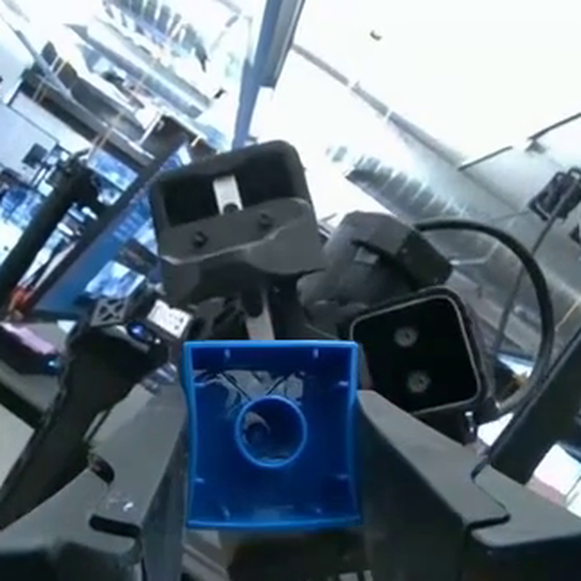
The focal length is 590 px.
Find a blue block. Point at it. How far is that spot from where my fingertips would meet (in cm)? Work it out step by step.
Where the fingertips would meet: at (261, 425), depth: about 11.0 cm
Blue block: at (268, 389), depth: about 10.5 cm
Ahead = object depth - fingertip depth = 10.5 - 11.0 = -0.5 cm
Right of the fingertips: about 0.1 cm
Down from the fingertips: about -0.7 cm
Straight-line distance = sqrt(ahead^2 + right^2 + down^2) = sqrt((-0.5)^2 + 0.1^2 + (-0.7)^2) = 0.9 cm
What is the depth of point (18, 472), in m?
0.574
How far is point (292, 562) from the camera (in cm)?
19.3
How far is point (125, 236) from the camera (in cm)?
114.1
